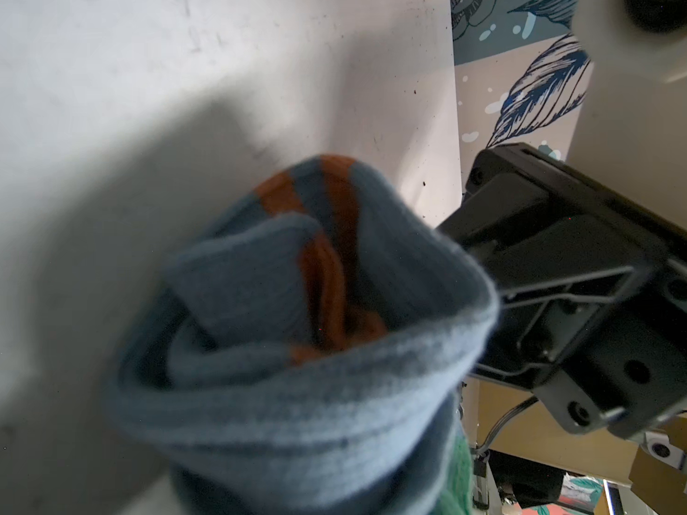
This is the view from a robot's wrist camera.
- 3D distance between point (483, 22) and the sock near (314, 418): 60.4 cm
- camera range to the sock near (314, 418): 4.2 cm
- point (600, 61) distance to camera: 9.1 cm
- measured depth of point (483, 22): 48.5 cm
